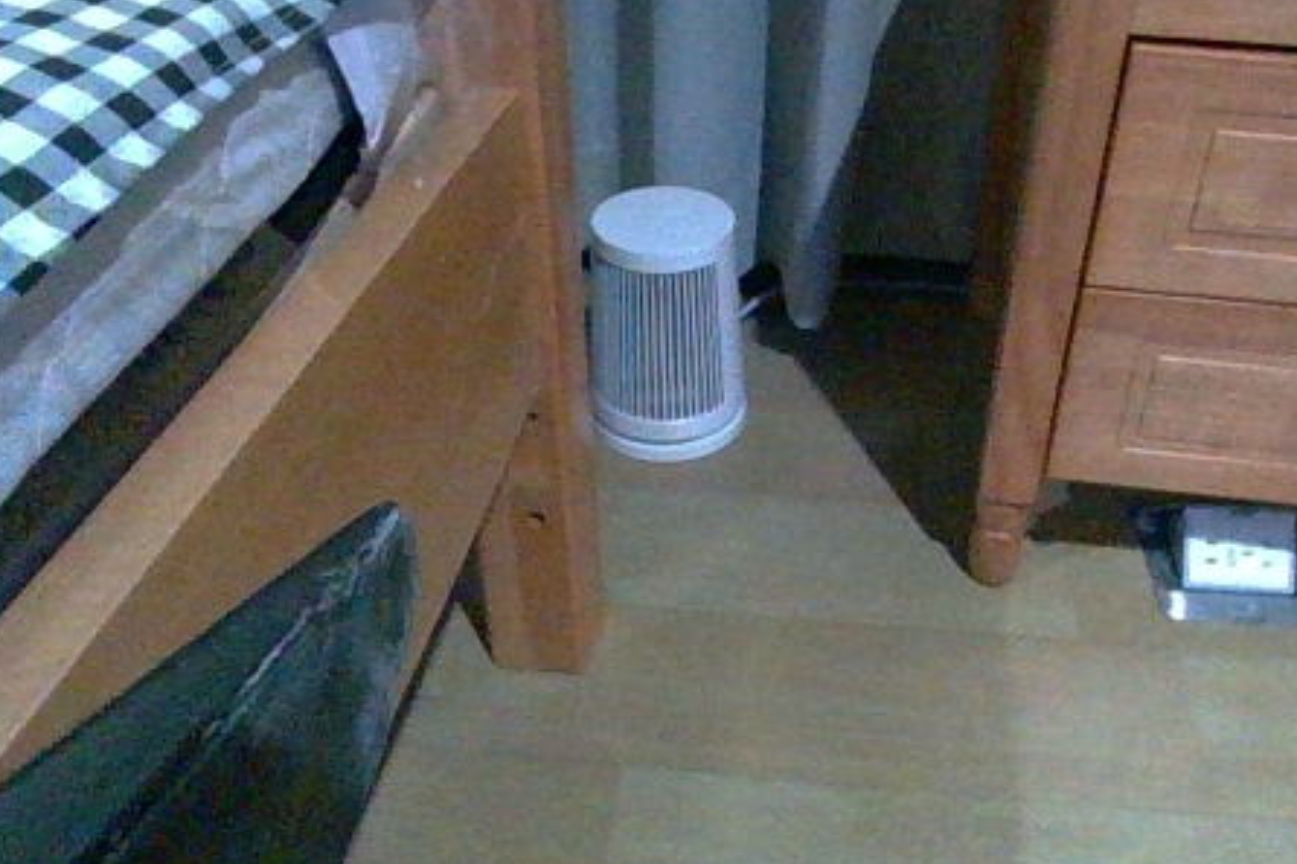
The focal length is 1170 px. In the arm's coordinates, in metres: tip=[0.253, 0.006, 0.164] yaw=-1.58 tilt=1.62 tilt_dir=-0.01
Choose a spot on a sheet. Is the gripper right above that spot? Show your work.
Sheet: at (45, 7)
Where the gripper would land: below the image
Offset right in the image: about -0.202 m
Offset up in the image: about 0.230 m
Image right, in the arm's axes = (cos(yaw), sin(yaw)) = (cos(-1.58), sin(-1.58)) = (-0.009, -1.000)
Image up, in the arm's axes = (-sin(yaw), cos(yaw)) = (1.000, -0.009)
Move = offset right * image right + offset up * image up = -0.202 * (-0.009, -1.000) + 0.230 * (1.000, -0.009) = (0.232, 0.200) m
Target = tip + move = (0.253, 0.006) + (0.232, 0.200) = (0.485, 0.206) m
Distance to move = sqrt(0.232^2 + 0.200^2) = 0.306 m
Lined up (within 0.02 m)? 0.306 >= 0.02, so no
